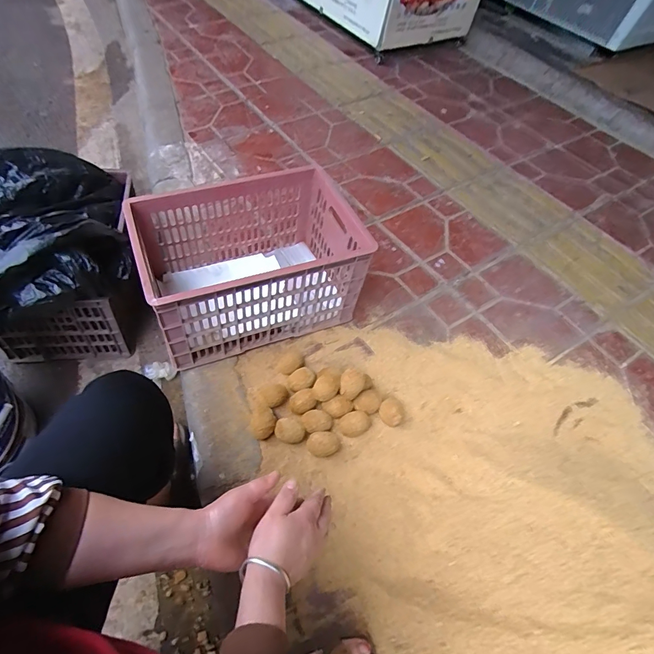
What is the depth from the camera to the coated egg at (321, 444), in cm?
78.5
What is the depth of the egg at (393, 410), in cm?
83.1
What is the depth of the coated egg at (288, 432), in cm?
80.0
